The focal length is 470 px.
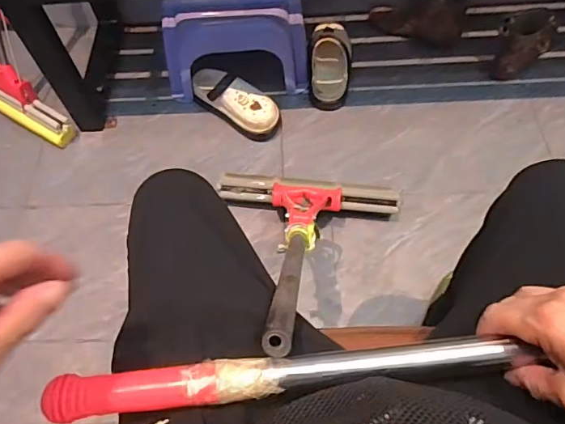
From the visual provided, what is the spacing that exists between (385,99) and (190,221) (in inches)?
35.94

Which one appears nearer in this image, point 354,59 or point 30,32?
point 30,32

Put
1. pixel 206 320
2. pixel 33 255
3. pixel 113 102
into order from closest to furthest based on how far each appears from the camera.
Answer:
pixel 33 255
pixel 206 320
pixel 113 102

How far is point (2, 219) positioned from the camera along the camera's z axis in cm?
102.8

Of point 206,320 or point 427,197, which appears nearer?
point 206,320

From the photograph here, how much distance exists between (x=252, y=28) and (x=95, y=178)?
51.5 cm

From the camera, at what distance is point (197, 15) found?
3.460 feet

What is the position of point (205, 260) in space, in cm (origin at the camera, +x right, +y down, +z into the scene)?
(-7.0, 4.3, 42.4)

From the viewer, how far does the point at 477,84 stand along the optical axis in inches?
51.25

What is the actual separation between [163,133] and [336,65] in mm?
474

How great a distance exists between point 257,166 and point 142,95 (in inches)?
16.08

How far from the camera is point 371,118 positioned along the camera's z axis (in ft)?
3.92

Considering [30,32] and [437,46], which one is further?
[437,46]

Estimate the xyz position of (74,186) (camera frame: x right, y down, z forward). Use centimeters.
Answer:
(-49.0, -6.0, 108.3)

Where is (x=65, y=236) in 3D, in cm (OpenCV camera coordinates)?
(-47.8, 5.4, 101.9)

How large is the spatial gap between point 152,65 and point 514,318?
1188mm

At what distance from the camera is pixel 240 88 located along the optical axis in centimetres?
110.8

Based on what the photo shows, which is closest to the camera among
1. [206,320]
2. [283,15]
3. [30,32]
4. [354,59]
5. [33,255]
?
[33,255]

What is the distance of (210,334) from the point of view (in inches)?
15.41

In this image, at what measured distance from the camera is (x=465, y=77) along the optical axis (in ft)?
4.26

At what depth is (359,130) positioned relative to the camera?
3.862ft

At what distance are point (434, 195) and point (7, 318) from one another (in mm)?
969

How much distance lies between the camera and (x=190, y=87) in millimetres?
1157
